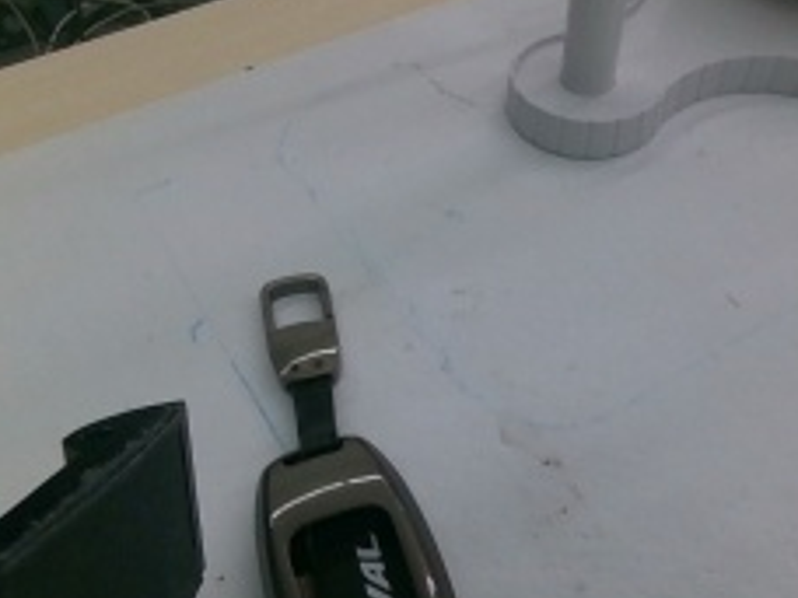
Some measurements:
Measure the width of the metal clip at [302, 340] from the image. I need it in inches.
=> 0.8
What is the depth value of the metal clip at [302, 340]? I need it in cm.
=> 21.9
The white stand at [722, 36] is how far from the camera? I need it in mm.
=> 295
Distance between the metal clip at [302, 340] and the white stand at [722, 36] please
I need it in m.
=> 0.208
